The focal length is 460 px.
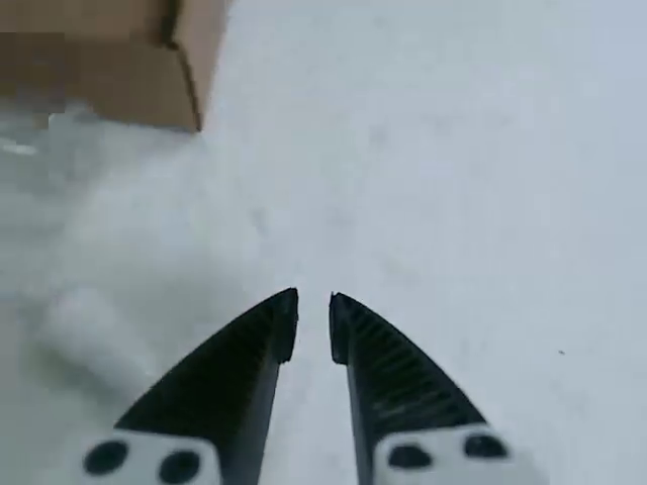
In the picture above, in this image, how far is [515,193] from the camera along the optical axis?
23.8cm

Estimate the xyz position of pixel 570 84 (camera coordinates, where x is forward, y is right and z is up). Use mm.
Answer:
(275, 151, 91)

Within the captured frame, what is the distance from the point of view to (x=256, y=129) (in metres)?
0.226

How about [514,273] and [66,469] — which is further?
[514,273]

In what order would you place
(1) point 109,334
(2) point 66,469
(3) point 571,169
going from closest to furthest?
(2) point 66,469
(1) point 109,334
(3) point 571,169

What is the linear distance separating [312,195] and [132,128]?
89mm

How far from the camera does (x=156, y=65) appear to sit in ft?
0.616

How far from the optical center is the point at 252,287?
19.8cm

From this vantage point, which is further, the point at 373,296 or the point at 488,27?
the point at 488,27

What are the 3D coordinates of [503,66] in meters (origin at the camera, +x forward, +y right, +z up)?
(0.272, 0.110, 0.100)

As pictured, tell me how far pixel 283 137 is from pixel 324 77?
0.045 m

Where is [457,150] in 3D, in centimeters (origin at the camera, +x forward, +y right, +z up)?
(24.3, 7.4, 4.5)

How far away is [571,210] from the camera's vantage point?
24.0 cm

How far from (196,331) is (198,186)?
6.6 cm

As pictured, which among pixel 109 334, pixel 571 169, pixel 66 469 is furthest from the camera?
pixel 571 169

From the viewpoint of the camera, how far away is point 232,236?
204 mm

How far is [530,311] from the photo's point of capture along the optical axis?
0.214 metres

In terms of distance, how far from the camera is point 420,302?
20.8cm

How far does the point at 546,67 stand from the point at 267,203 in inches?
7.64

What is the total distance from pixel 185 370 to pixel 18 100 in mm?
181

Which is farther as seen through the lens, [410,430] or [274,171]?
[274,171]

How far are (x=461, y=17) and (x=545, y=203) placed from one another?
0.128m

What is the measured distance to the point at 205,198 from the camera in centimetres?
20.8
